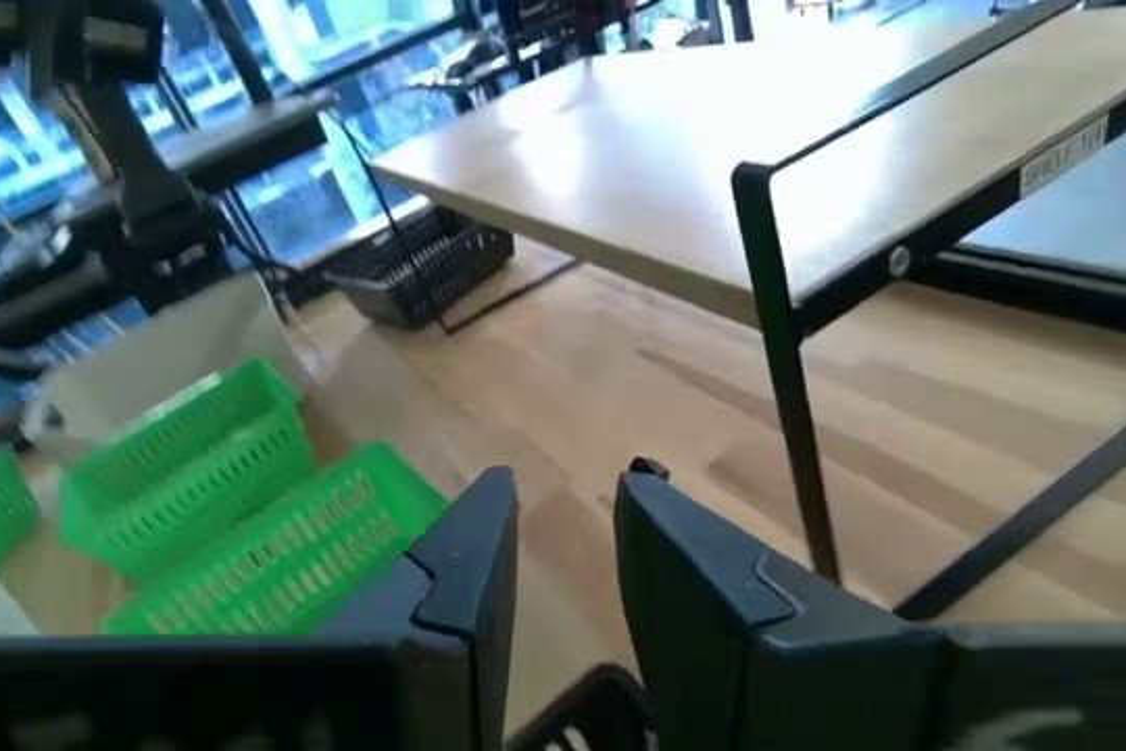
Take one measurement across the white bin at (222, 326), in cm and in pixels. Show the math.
True size ≈ 21.0 cm
Opposite edges: (30, 405), (284, 331)
Size in pixels = √((284 - 30)² + (405 - 331)²) = 265 px
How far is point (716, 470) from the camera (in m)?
0.332
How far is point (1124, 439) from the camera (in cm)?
26.9
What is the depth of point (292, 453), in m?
0.439
